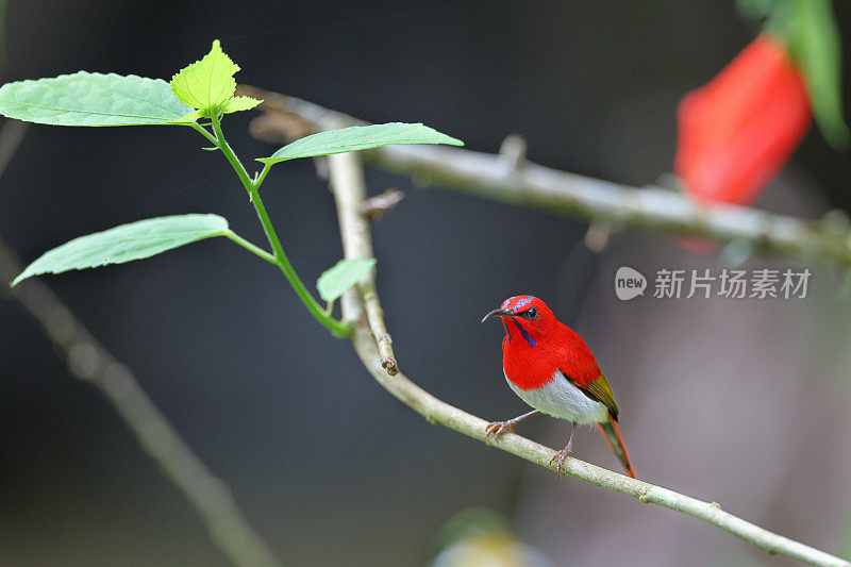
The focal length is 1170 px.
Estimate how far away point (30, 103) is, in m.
0.397
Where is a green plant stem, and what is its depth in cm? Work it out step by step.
Pixel: (271, 235)
Edge pixels: (212, 118), (335, 335)
Span in pixels = √((335 − 212)² + (335 − 118)²) = 249 px
Actual span ≈ 9.8 cm
Distance from the camera = focal length × actual span / span in pixels = 1170 × 9.8 / 249 = 46.0 cm
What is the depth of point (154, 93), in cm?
40.7
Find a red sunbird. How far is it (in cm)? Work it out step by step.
Pixel: (554, 374)
Edge pixels: (503, 302), (633, 477)
Span in pixels = √((633 − 503)² + (477 − 302)²) = 218 px
Actual span ≈ 7.5 cm
Distance from the camera = focal length × actual span / span in pixels = 1170 × 7.5 / 218 = 40.3 cm
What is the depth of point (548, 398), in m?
0.398
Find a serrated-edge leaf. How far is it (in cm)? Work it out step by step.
Pixel: (127, 244)
Edge pixels: (12, 282), (224, 220)
Span in pixels = √((224 − 12)² + (282 − 220)²) = 221 px
Actual span ≈ 8.5 cm
Distance from the camera = focal length × actual span / span in pixels = 1170 × 8.5 / 221 = 45.0 cm
